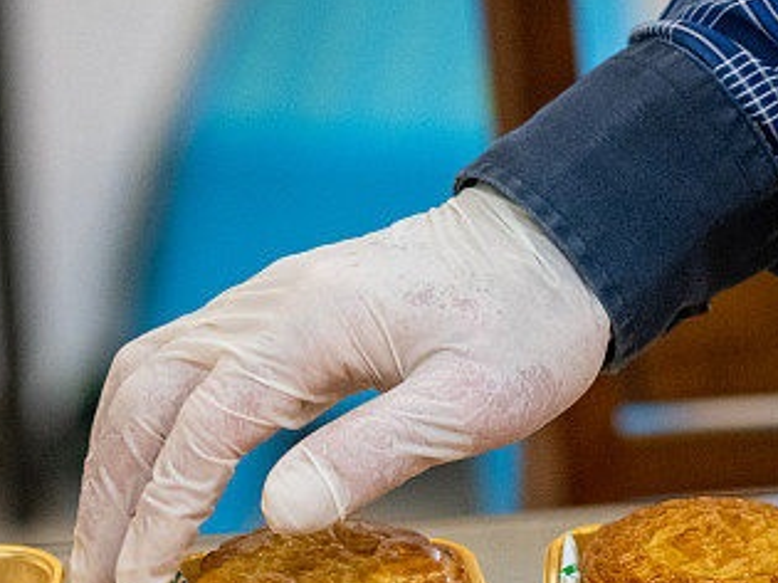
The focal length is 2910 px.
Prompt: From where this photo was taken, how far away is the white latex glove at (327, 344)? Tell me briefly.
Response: Maybe 0.817 m.

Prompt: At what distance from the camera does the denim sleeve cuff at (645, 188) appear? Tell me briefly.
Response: Looks like 0.831 m.

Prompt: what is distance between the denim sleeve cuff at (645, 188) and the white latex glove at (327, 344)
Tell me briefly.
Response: Looks like 0.102 m.

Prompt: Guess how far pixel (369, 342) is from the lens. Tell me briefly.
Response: Looks like 0.822 m.

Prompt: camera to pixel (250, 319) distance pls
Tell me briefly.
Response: 0.824 m from the camera.

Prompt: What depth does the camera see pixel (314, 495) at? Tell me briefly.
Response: 0.797 m.

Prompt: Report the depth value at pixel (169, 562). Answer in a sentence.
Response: It's roughly 0.815 m from the lens.

